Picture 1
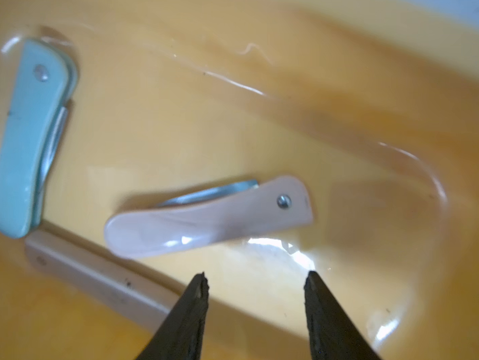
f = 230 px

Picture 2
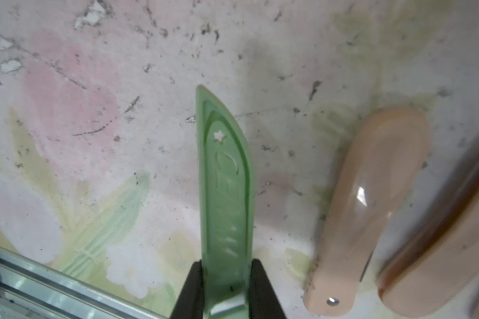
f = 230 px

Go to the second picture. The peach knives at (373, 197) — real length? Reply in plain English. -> A ruler laid along the peach knives at (373, 197) would read about 3.9 inches.
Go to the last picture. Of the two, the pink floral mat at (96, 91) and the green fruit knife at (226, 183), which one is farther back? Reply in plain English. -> Seen from the camera, of the pink floral mat at (96, 91) and the green fruit knife at (226, 183) the further one is the pink floral mat.
